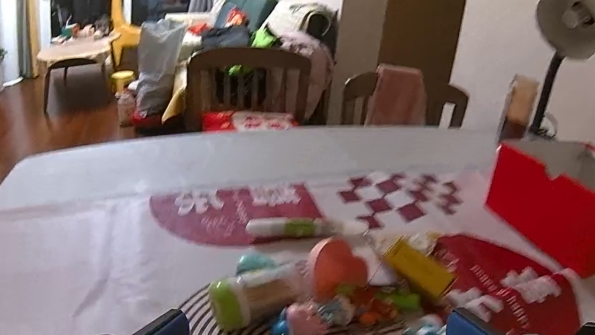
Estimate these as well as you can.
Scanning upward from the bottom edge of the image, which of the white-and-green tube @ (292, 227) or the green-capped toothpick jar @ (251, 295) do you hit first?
The green-capped toothpick jar
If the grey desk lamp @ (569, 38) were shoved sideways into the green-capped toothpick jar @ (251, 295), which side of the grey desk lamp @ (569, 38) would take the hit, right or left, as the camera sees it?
Left
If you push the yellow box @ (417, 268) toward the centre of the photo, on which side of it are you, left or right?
Right
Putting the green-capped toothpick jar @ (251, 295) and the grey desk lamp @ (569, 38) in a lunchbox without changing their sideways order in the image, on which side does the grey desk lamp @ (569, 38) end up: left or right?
Right
